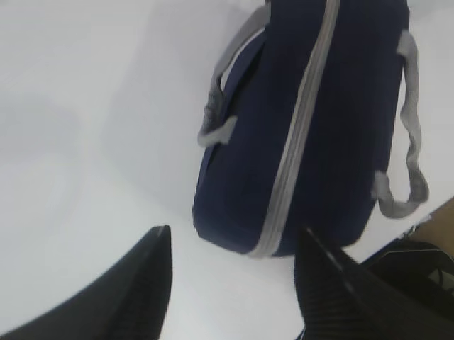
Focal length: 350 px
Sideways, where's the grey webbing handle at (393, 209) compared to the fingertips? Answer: 5.3 inches to the right
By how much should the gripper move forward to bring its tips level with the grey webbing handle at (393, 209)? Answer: 6.2 inches
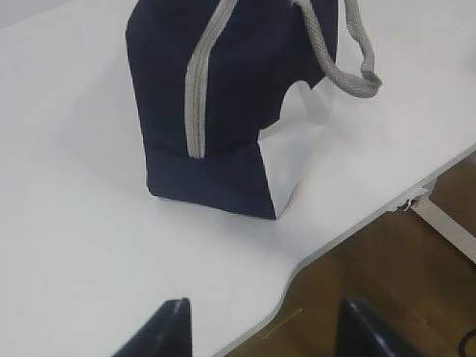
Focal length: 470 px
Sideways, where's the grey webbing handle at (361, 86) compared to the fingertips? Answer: 3.3 inches to the right
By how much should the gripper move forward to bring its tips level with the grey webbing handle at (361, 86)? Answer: 12.2 inches
